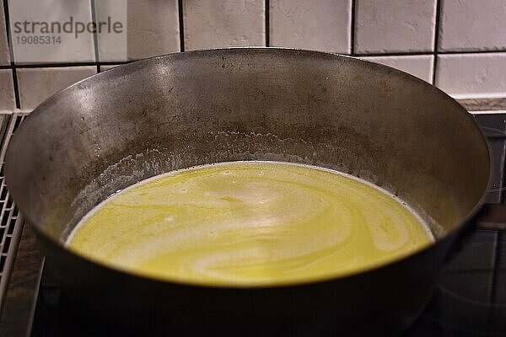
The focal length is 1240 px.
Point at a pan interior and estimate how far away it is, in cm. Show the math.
Pixel: (248, 129)
Endpoints: (15, 136), (477, 129)
Apparent size = sqrt((477 - 15)^2 + (136 - 129)^2) = 462 px
Actual size: about 28.3 cm
Distance from the camera = focal length * actual size / apparent size = 1240 * 28.3 / 462 = 76.0 cm
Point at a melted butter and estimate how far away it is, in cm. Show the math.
Pixel: (250, 225)
Endpoints: (72, 232), (424, 225)
Apparent size = sqrt((424 - 72)^2 + (232 - 225)^2) = 352 px
Actual size: about 20.8 cm
Distance from the camera = focal length * actual size / apparent size = 1240 * 20.8 / 352 = 73.3 cm
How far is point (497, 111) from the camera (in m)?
0.812
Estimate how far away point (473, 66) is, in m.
0.813
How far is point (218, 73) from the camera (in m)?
0.767
